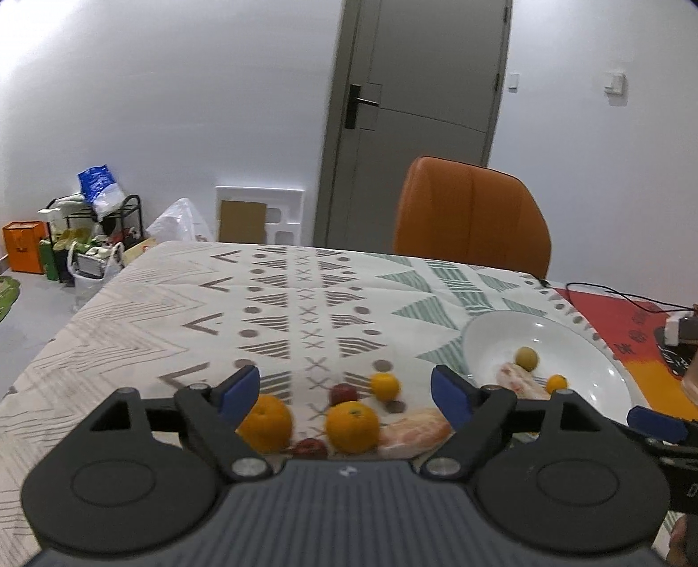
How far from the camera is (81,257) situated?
48.80 inches

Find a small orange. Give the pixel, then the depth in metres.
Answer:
(385, 386), 0.264 metres

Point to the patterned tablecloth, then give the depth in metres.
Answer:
[270,306], 0.368 metres

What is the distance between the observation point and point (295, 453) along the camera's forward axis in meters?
0.20

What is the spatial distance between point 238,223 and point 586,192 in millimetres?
1586

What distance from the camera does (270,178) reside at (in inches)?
63.00

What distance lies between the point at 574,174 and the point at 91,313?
1.43 metres

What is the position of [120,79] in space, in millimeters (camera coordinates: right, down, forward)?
(-1228, -1114, 1205)

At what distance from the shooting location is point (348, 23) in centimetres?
125.1

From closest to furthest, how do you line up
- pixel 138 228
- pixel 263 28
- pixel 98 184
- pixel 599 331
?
pixel 599 331, pixel 263 28, pixel 98 184, pixel 138 228

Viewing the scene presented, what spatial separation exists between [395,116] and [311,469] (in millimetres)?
1708

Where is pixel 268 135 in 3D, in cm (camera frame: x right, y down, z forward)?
(-39.8, -73.7, 149.6)

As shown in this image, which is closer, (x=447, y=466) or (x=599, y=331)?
(x=447, y=466)

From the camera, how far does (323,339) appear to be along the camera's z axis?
320 millimetres

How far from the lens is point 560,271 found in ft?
3.61

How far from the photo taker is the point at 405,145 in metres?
1.58

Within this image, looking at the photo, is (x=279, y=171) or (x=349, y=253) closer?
(x=349, y=253)

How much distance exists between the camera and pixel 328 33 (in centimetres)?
127.0

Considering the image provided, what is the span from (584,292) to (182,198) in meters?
1.66
